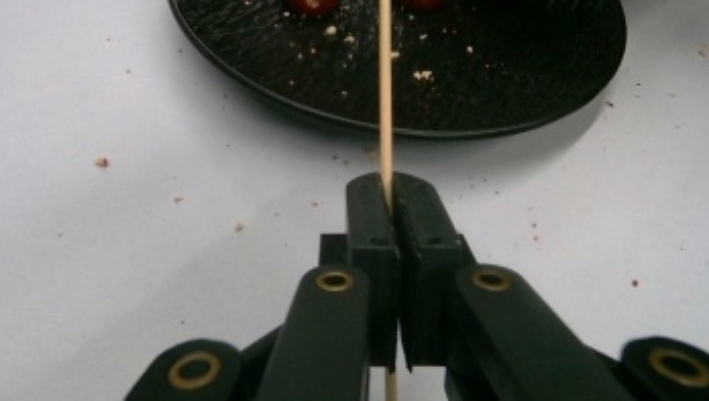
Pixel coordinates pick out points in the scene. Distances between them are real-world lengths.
the spot at pixel x=386, y=192 distance from the spot at pixel x=308, y=322: 4.3 cm
the spot at pixel x=418, y=247 distance from the spot at pixel x=102, y=259: 11.0 cm
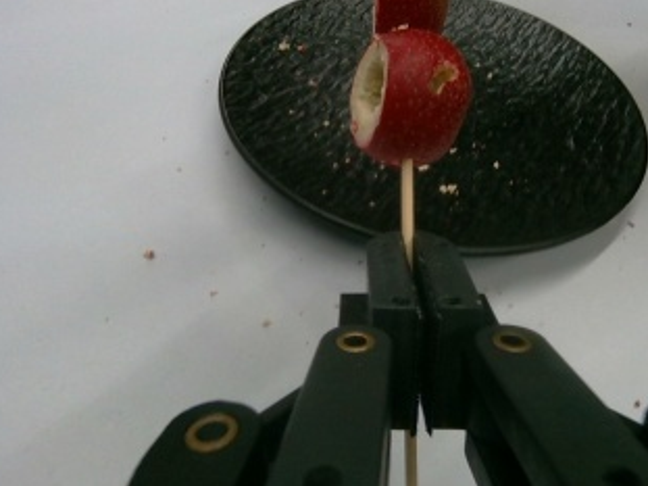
the round black plate located at x=546, y=140 distance from the spot at pixel x=319, y=203: 12.5 cm
the spot at pixel x=471, y=265 distance from the spot at pixel x=69, y=249: 16.1 cm
